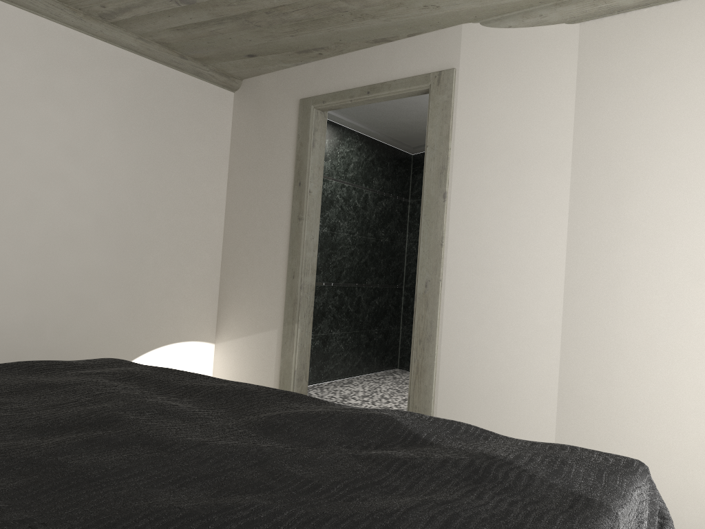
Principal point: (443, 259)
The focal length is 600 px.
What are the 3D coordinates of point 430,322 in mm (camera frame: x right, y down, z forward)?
(-75, 387, 3711)

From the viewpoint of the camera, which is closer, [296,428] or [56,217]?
[296,428]

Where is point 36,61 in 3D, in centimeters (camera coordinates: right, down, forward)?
(-256, -125, 380)

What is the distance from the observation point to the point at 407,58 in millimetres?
3988

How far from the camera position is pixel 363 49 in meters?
4.25

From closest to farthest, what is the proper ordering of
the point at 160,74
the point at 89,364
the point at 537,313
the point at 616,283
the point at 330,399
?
the point at 89,364 → the point at 616,283 → the point at 537,313 → the point at 160,74 → the point at 330,399

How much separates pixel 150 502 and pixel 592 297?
8.42 feet

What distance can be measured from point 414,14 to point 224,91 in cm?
225

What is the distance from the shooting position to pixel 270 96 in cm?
489

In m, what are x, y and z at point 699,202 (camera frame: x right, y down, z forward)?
(1.25, -0.28, 2.93)

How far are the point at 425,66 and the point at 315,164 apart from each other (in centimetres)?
121

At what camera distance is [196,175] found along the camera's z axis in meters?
4.91

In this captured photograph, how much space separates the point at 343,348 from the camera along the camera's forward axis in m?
6.75

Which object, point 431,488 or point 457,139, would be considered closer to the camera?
point 431,488

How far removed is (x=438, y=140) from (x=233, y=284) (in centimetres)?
235

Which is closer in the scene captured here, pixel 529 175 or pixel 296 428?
pixel 296 428

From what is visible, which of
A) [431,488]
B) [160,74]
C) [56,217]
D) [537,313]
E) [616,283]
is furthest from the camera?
[160,74]

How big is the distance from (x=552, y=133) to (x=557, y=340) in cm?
117

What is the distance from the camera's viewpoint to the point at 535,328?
3400 millimetres

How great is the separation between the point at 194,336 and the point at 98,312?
86 cm

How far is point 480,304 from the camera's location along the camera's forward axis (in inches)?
140

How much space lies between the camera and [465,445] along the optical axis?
61.7 inches

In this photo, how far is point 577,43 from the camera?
133 inches
